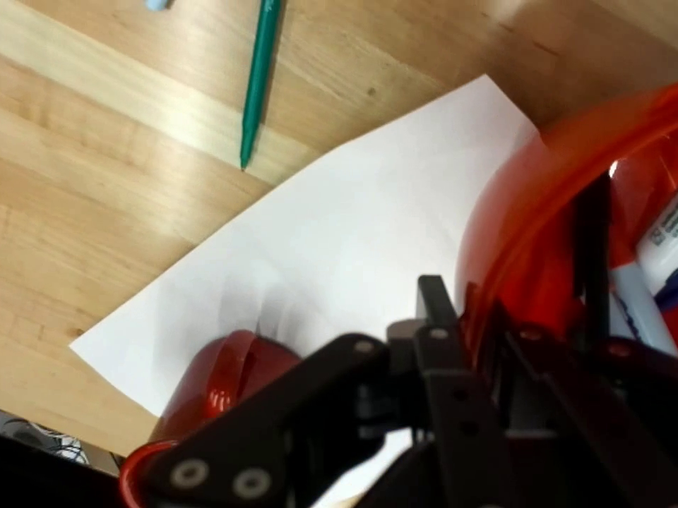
Farther one, the red cup @ column 511, row 190 or the green pen @ column 258, row 78?
The green pen
How far is pixel column 439, row 278 from the green pen @ column 258, row 78? Roughly is fine.
About 121 millimeters
camera to pixel column 258, row 306 distance pls
Roughly is fine.
About 294 millimeters
Would you say pixel column 483, row 388 sits under 50 millimeters away from the camera? Answer yes or no.
No
I need to know which of pixel column 465, row 441 and pixel column 46, row 51 is farther from the camera.
Pixel column 46, row 51
Which one is deeper in the image, pixel column 439, row 278 or pixel column 213, row 25?
Pixel column 213, row 25
From the viewpoint of this shot, is pixel column 450, row 67 under 300 millimeters away? Answer yes or no.
Yes
